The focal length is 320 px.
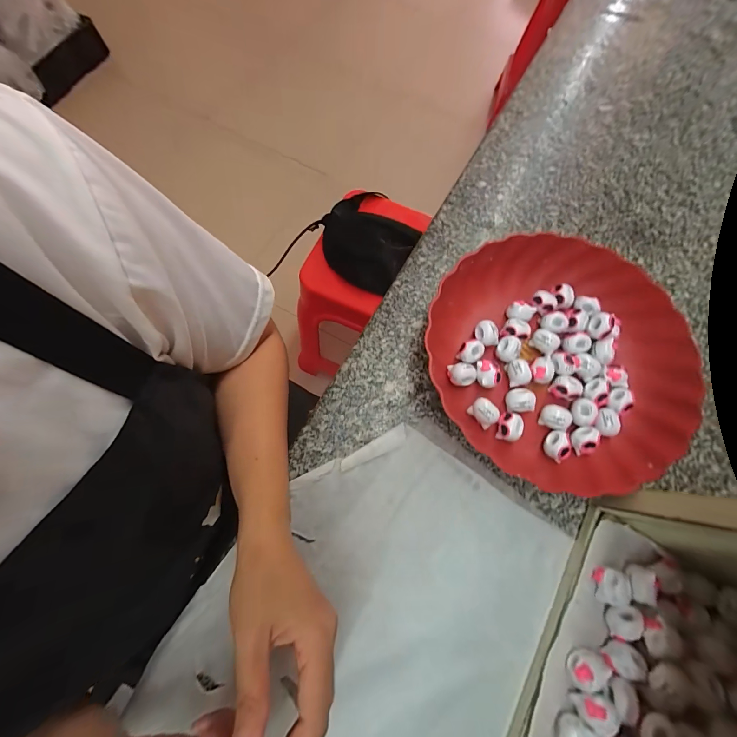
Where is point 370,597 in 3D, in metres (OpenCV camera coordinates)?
(0.001, 0.187, 0.259)

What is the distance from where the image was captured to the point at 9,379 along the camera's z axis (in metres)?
0.129

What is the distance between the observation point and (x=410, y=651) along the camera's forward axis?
252 millimetres

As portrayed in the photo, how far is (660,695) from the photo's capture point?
0.214 m

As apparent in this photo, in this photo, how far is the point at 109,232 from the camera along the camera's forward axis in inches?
5.25

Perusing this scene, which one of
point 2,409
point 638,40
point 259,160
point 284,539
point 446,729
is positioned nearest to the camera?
point 2,409

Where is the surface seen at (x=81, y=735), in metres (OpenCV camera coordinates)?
(-0.185, 0.237, 0.205)

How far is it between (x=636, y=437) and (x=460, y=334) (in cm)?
18.3

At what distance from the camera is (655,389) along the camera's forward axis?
301 mm

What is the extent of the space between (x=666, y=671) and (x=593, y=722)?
6.0 cm

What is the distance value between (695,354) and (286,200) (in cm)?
186.5

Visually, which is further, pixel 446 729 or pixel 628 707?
pixel 446 729

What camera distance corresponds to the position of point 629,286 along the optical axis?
322 millimetres

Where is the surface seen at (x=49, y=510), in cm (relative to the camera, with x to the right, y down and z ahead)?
(-15.9, 7.0, 15.8)

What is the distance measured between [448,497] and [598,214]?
38.9 cm

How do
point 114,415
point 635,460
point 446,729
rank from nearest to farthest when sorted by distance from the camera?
point 114,415, point 446,729, point 635,460

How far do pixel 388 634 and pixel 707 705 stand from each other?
0.693 feet

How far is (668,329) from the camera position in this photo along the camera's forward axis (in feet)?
1.004

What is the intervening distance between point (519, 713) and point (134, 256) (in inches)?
15.15

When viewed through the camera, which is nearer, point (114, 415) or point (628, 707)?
point (114, 415)

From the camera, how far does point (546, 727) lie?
0.227 meters

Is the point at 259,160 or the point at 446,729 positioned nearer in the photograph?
the point at 446,729

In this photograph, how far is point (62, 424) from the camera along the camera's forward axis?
0.485 ft
